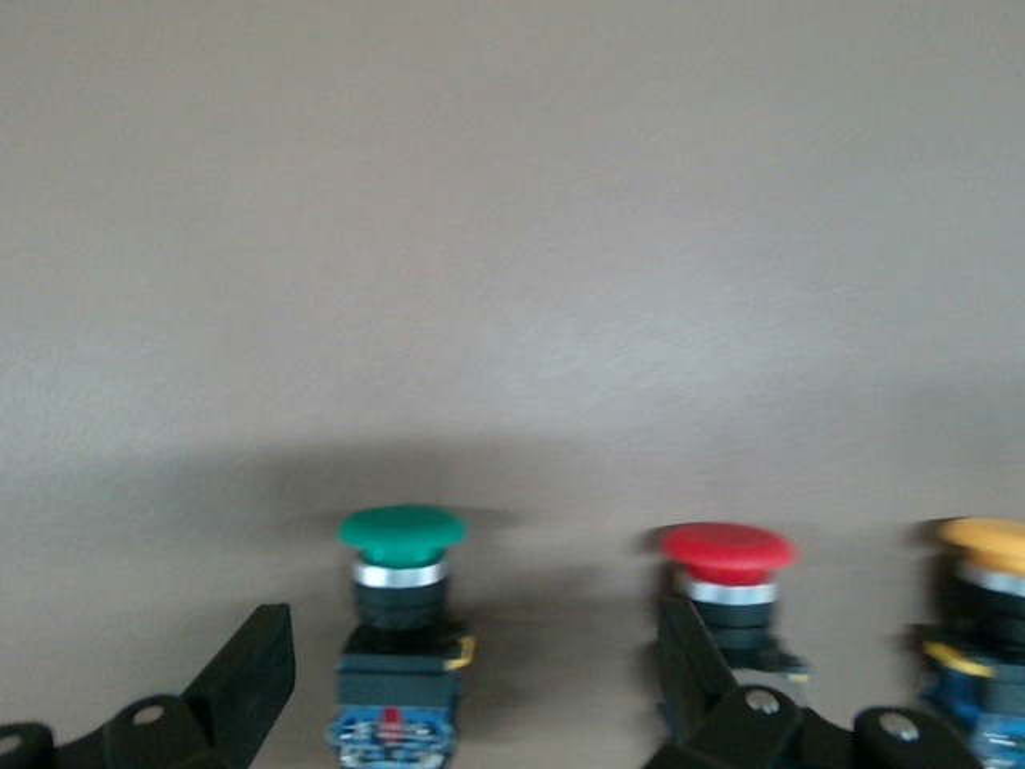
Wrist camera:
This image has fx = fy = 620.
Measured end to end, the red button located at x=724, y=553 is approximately 3.7 centimetres.
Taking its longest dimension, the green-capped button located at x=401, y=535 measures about 3.6 centimetres.
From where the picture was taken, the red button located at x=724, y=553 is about 18.0 centimetres away.
